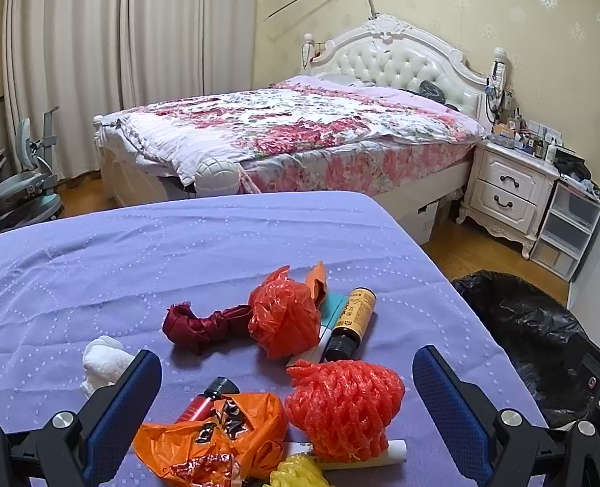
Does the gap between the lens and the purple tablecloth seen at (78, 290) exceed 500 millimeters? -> No.
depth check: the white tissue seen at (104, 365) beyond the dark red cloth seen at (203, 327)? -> No.
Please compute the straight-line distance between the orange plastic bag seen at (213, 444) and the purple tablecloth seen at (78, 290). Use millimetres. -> 240 millimeters.
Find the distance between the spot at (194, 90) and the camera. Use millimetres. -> 2654 millimeters.
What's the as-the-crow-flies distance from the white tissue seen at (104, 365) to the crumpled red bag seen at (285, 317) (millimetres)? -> 124 millimeters.
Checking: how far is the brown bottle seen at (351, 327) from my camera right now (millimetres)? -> 218 millimeters.
